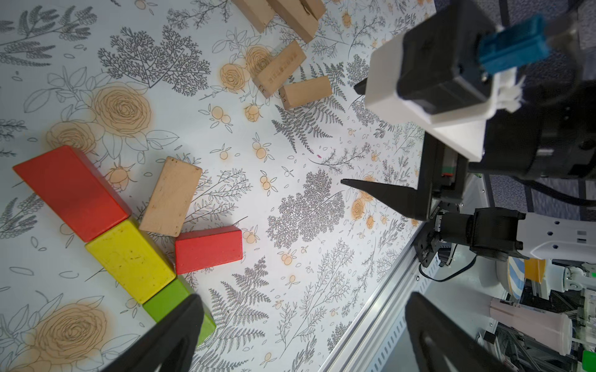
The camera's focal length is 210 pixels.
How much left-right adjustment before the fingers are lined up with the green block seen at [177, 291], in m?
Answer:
left by 0.106
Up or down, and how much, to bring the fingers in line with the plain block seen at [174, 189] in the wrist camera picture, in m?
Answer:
up by 0.005
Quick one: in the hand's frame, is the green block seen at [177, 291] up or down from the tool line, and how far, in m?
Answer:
down by 0.068
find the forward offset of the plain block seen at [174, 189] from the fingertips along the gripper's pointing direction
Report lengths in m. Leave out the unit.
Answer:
0.094
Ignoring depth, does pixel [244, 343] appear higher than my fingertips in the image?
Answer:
no
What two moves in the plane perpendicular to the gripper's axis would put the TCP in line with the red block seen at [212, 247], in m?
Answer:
left by 0.083, down by 0.048
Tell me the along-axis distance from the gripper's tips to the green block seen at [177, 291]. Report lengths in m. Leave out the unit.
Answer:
0.058
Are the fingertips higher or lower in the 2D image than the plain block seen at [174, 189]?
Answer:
lower
